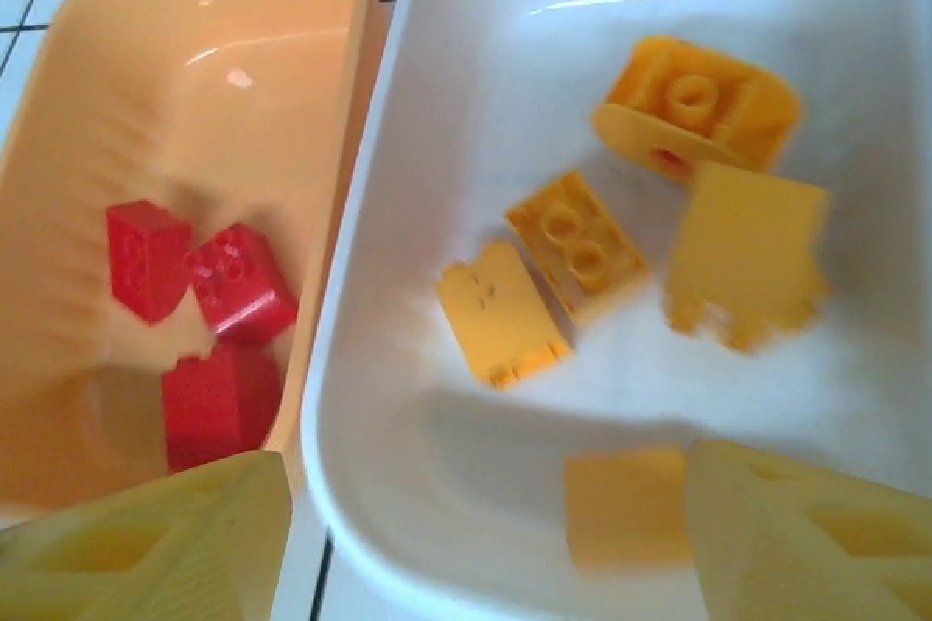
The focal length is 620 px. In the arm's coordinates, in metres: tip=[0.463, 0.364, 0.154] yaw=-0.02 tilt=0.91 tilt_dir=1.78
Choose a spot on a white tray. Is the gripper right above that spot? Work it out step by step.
White tray: at (355, 343)
Where the gripper would land: (585, 499)
Gap right in the image: about -0.064 m
Gap up in the image: about 0.047 m
Image right, in the arm's axes = (cos(yaw), sin(yaw)) = (cos(-0.02), sin(-0.02)) = (1.000, -0.020)
Image up, in the arm's axes = (-sin(yaw), cos(yaw)) = (0.020, 1.000)
Move = gap right * image right + gap up * image up = -0.064 * (1.000, -0.020) + 0.047 * (0.020, 1.000) = (-0.063, 0.048) m
Target = tip + move = (0.463, 0.364) + (-0.063, 0.048) = (0.400, 0.412) m
Length of the move = sqrt((-0.063)^2 + 0.048^2) = 0.079 m
Lined up (within 0.02 m)? 0.079 >= 0.02, so no
